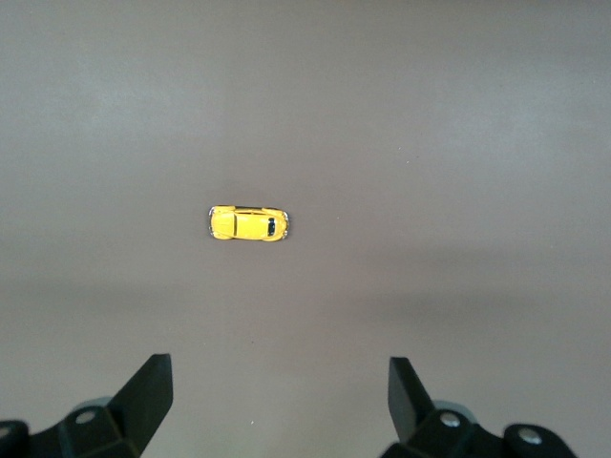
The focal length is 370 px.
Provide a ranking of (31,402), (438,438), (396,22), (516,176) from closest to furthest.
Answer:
1. (438,438)
2. (396,22)
3. (516,176)
4. (31,402)

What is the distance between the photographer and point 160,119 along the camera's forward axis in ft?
1.67

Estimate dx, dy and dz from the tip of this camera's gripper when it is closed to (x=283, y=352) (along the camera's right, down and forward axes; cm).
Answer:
(-2.8, 13.0, 41.1)

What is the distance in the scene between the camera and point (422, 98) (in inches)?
20.35

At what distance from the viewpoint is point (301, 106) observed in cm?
51.3

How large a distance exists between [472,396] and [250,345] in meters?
0.37

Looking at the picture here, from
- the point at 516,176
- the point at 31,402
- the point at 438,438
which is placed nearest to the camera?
the point at 438,438

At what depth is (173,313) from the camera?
0.56 metres

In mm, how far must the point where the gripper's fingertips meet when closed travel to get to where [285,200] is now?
386

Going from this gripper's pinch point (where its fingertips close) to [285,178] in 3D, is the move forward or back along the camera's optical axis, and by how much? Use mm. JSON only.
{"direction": "forward", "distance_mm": 367}

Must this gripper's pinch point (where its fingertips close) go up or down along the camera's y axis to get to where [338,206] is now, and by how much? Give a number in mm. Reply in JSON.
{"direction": "up", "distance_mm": 95}

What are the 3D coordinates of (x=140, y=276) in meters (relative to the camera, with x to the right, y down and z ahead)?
(-0.248, 0.068, 0.547)

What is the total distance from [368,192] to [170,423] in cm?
48.1

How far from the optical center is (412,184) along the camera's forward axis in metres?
0.54

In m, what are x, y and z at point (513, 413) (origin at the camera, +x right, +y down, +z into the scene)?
(0.338, 0.302, 0.603)

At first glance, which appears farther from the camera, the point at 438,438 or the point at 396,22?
the point at 396,22

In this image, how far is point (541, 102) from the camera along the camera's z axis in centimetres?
52.3

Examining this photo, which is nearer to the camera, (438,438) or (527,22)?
(438,438)

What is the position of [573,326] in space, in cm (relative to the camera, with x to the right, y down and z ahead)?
(42.2, 15.3, 58.2)

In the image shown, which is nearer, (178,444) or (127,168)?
(127,168)

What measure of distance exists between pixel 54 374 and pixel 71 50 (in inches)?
18.86

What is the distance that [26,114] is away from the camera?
19.81 inches

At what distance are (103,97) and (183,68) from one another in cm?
11.8

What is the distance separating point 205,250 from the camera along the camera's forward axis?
544 mm

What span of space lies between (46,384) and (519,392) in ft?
2.48

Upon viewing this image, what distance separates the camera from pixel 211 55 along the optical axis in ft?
1.64

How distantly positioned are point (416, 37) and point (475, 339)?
18.05 inches
